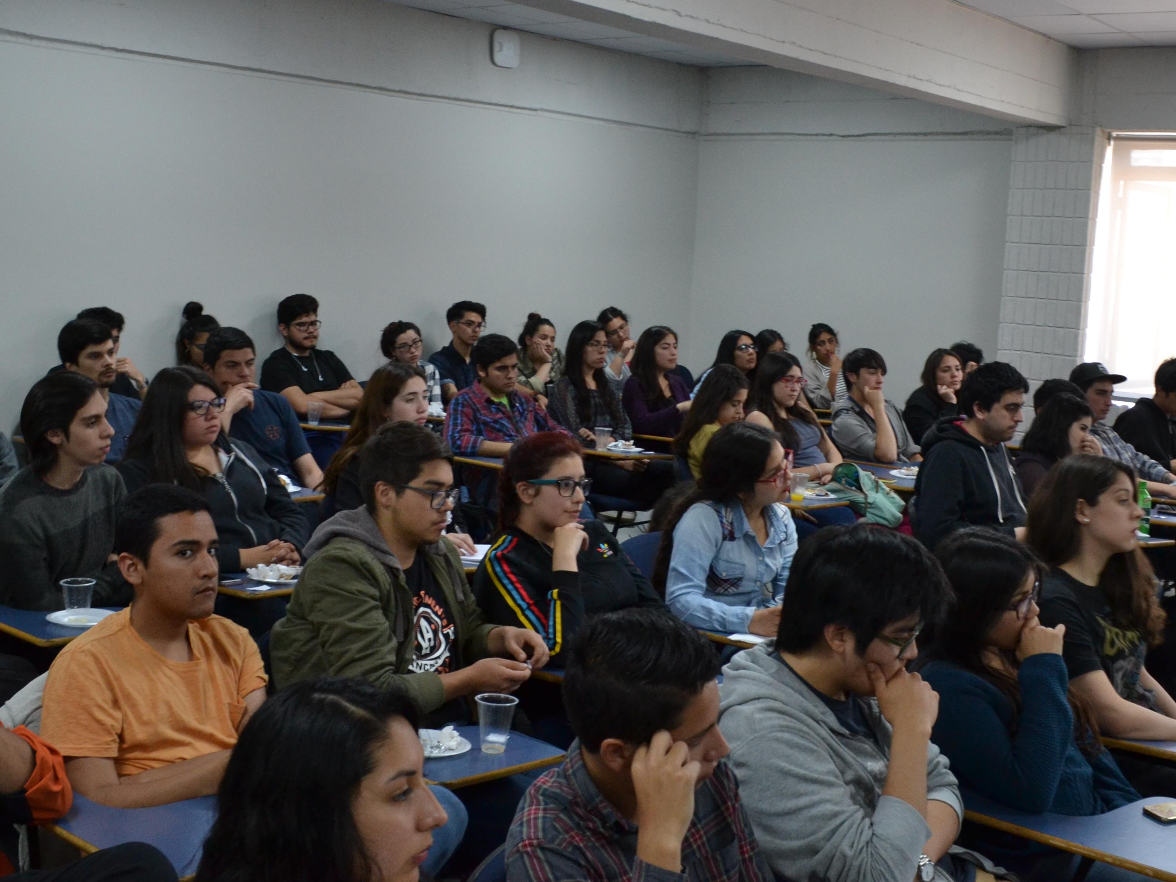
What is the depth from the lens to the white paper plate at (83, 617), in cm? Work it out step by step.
Edge pixels: (45, 618), (112, 614)
Real span across the line of sight ≈ 16.1 cm
Apparent span = √((112 − 45)² + (618 − 614)²) = 67 px
Focal length ≈ 1310 px
Distance = focal length × real span ÷ apparent span = 1310 × 16.1 ÷ 67 = 314.8 cm
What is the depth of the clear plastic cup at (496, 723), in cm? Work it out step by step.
Edge pixels: (496, 692), (496, 754)
Real span across the line of sight ≈ 11.7 cm
Apparent span = 754 − 692 = 62 px
Distance = focal length × real span ÷ apparent span = 1310 × 11.7 ÷ 62 = 247.2 cm
